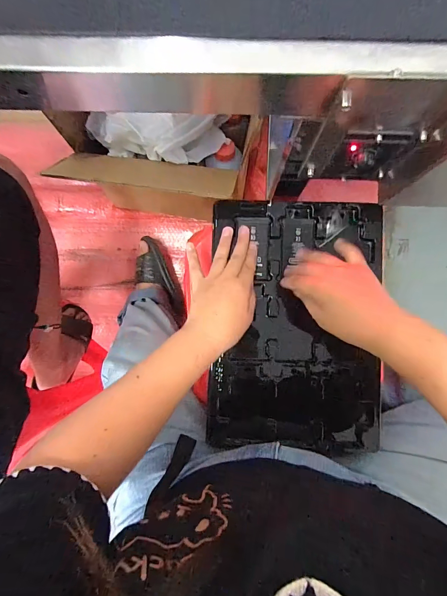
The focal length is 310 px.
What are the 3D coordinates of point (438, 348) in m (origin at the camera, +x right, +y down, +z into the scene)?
(0.188, 0.044, 0.274)

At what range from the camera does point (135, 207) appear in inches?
34.42

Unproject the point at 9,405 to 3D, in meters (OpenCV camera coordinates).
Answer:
(-0.325, 0.164, 0.475)

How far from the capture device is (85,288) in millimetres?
974

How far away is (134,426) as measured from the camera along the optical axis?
291mm

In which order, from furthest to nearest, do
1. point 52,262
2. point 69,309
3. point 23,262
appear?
point 69,309 → point 52,262 → point 23,262

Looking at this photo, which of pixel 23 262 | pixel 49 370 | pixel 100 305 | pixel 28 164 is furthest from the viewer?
pixel 28 164

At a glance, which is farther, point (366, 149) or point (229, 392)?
point (229, 392)

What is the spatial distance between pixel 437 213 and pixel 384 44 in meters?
0.888

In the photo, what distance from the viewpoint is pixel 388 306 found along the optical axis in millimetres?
302

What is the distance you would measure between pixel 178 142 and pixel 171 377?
522 millimetres

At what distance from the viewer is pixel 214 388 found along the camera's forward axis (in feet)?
1.356

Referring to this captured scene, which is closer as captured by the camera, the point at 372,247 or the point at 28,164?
the point at 372,247

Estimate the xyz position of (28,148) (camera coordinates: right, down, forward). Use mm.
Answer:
(-651, -501, 1046)

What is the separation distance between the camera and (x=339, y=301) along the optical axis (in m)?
0.318

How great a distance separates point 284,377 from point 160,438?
193 millimetres

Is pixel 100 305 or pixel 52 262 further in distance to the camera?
pixel 100 305

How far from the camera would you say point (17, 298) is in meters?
0.500

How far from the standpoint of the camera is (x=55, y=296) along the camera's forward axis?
0.646 m

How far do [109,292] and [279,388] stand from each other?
70.4cm

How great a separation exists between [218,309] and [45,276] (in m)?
0.413

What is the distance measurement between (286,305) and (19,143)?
43.74 inches

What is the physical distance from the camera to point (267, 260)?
42.7cm
